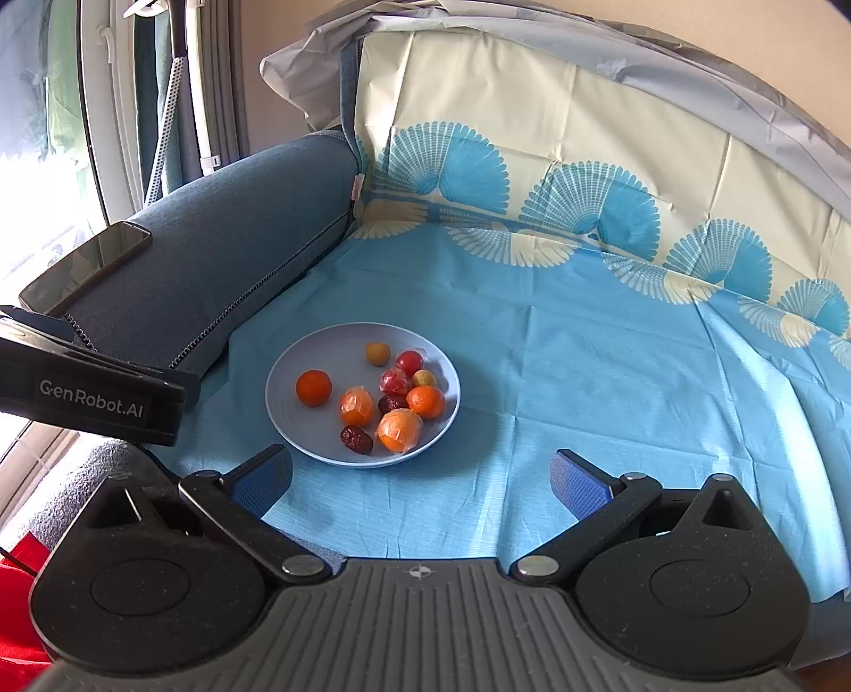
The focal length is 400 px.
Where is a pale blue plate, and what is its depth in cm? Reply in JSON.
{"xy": [289, 373], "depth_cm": 40.8}
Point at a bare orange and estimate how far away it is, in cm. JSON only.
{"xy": [314, 387], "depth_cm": 38.9}
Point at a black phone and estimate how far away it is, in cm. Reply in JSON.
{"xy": [84, 266], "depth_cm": 28.8}
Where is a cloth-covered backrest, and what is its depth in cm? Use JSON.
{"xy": [557, 133], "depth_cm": 59.8}
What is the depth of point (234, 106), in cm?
86.0
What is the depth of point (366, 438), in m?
0.357
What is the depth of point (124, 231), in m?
0.336
